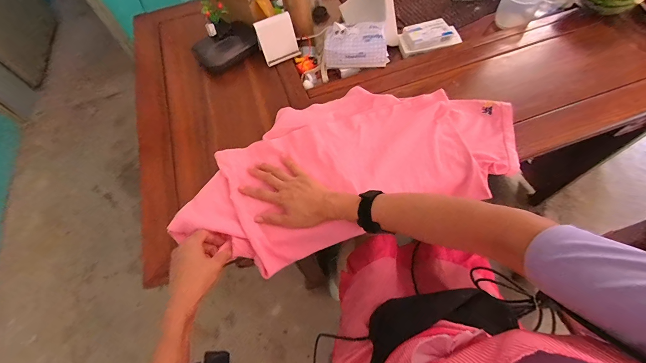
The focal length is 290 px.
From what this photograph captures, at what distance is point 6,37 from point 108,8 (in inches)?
34.92

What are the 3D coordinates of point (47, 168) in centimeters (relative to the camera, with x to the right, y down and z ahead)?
(-136.7, -6.4, 143.4)

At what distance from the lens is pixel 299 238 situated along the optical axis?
0.52m

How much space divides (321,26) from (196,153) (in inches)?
20.67

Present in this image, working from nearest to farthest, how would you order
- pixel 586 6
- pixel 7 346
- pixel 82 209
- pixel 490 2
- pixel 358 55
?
1. pixel 358 55
2. pixel 586 6
3. pixel 490 2
4. pixel 7 346
5. pixel 82 209

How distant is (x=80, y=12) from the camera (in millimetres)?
2016

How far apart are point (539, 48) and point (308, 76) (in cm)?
57.2

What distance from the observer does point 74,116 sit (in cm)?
159.1

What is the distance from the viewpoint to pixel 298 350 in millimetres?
1086

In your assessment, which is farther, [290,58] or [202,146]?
[290,58]

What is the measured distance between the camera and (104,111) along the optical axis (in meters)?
1.58

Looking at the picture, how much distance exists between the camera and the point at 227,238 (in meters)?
0.48

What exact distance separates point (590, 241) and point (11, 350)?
172.0 centimetres

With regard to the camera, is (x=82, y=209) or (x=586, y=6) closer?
(x=586, y=6)

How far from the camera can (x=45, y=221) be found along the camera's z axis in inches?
51.95

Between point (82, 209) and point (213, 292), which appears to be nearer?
point (213, 292)

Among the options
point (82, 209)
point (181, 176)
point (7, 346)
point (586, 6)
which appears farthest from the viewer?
point (82, 209)

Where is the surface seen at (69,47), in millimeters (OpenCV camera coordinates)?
(-1639, -863, 1863)

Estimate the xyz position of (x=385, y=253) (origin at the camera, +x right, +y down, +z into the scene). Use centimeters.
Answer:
(14.6, 17.0, 67.8)

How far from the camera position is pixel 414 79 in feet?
2.21

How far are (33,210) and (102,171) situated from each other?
0.32 m

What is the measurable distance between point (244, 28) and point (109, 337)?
3.942 feet

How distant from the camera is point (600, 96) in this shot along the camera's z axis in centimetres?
65.6
